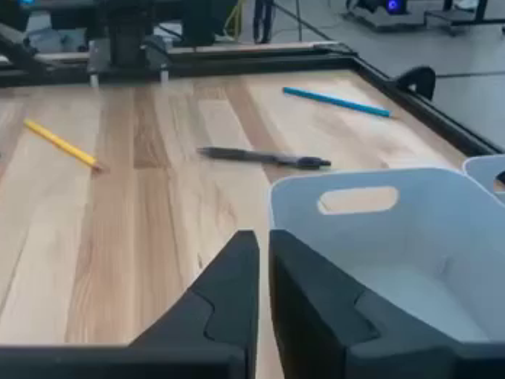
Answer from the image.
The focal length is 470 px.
Operator: Is the black pen located at <306, 163> less than 20 centimetres from where the fingers end?
A) No B) Yes
Robot: A)
Operator: Is the white plastic bin located at <444, 251> less than 46 centimetres from where the fingers end?
A) Yes B) No
Robot: A)
